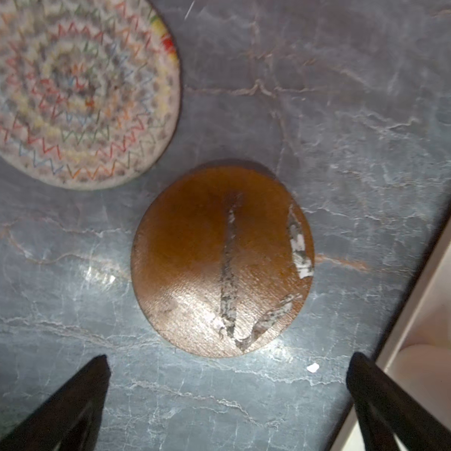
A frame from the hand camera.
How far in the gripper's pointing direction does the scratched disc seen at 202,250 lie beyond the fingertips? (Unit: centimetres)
The scratched disc seen at 202,250 is 6.3 cm ahead.
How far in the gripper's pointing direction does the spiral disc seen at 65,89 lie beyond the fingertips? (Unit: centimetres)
The spiral disc seen at 65,89 is 8.3 cm ahead.
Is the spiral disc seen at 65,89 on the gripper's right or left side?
Left for the spiral disc seen at 65,89.
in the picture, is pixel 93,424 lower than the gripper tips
Yes.
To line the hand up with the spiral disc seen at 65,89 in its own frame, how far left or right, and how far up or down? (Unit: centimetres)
Go 8.3 cm left and 8.7 cm up.
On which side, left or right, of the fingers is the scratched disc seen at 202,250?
I'd say left.
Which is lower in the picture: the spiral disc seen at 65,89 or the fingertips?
In the picture, the fingertips appear lower than the spiral disc seen at 65,89.
